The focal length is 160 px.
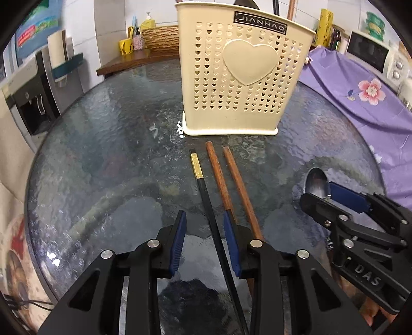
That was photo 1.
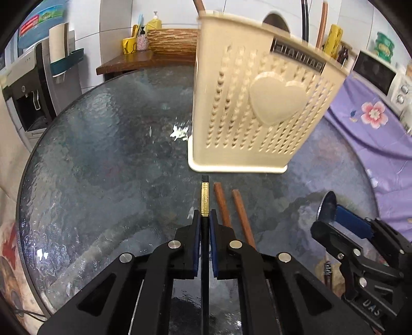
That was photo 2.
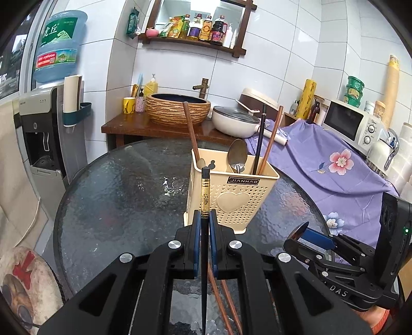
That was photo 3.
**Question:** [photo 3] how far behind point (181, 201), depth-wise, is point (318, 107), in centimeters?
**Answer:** about 49.4 cm

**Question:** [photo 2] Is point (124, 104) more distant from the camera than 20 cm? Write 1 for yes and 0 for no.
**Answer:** 1

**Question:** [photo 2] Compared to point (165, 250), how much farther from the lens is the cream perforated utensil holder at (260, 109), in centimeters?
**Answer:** about 4.1 cm

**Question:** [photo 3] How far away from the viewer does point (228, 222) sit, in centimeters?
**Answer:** about 29.0 cm

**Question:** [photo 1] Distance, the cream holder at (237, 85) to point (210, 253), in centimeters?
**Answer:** about 15.9 cm

